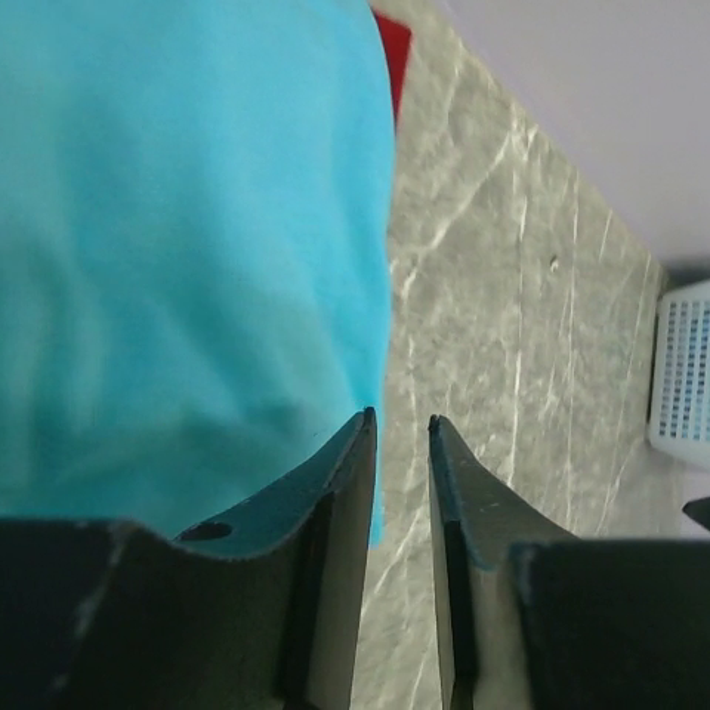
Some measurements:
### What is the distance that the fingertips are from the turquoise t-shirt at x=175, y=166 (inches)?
Approximately 3.5 inches.

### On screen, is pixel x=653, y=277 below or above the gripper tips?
Above.

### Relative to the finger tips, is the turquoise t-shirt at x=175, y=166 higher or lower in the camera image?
Higher.

